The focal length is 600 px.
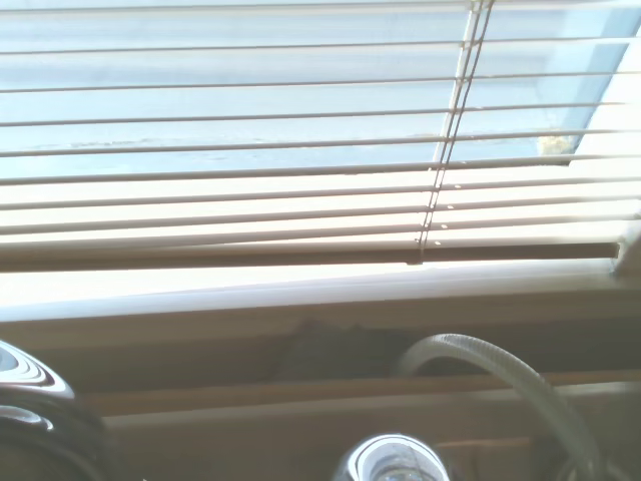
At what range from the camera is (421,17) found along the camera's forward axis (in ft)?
1.086

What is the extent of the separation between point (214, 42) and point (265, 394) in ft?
0.637

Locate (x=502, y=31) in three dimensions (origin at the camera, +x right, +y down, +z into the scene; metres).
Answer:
(0.098, -0.120, 0.343)

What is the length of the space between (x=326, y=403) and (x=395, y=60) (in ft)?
0.650

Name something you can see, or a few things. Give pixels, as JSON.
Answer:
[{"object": "spout", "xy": [501, 372]}]

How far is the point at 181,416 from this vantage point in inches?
12.02

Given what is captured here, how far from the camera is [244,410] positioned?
1.016 feet

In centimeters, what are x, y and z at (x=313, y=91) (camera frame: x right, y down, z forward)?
(-0.9, -9.3, 36.6)

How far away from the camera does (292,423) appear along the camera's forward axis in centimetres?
30.9

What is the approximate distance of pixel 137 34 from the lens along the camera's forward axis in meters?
0.326

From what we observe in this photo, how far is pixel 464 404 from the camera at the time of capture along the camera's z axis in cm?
31.9

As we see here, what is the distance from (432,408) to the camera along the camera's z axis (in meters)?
0.318

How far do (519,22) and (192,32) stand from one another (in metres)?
0.181

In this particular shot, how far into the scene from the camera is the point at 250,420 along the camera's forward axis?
308mm
